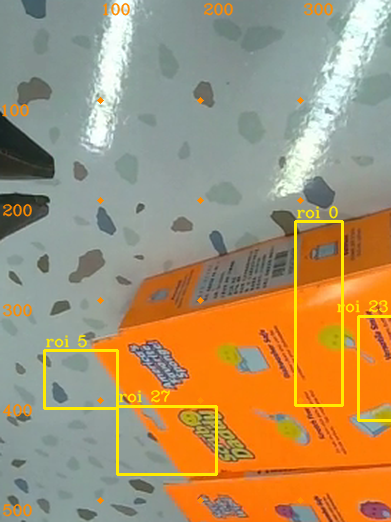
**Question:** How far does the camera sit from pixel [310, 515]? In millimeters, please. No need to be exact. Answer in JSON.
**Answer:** {"result_mm": 303}

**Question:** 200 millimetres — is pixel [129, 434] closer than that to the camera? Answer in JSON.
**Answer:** {"result": false}

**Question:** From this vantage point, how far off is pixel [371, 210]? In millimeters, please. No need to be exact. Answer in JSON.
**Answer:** {"result_mm": 242}

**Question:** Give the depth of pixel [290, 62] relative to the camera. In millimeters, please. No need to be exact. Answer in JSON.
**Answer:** {"result_mm": 213}

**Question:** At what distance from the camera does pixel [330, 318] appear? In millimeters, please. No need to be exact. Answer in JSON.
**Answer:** {"result_mm": 226}

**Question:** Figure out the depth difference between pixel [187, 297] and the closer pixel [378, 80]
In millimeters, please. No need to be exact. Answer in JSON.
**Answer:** {"result_mm": 45}

